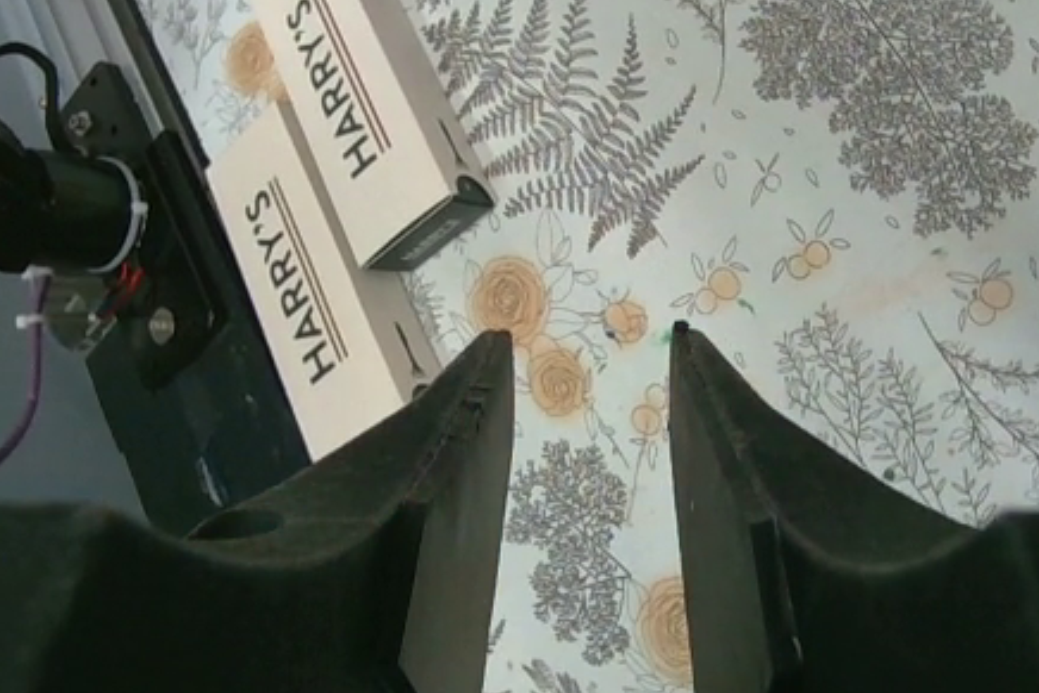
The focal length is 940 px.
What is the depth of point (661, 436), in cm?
35.7
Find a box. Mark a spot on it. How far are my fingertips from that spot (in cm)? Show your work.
Where the fingertips would meet: pixel (590, 350), depth ≈ 14.9 cm
Box: pixel (384, 134), depth ≈ 39.6 cm
Forward = object depth - fingertip depth = 39.6 - 14.9 = 24.7 cm
Right of the fingertips ≈ -8.9 cm
Down from the fingertips ≈ -5.9 cm
Straight-line distance = √(forward² + right² + down²) = √(24.7² + (-8.9)² + (-5.9)²) = 26.9 cm
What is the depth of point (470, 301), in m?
0.408
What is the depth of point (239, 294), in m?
0.488
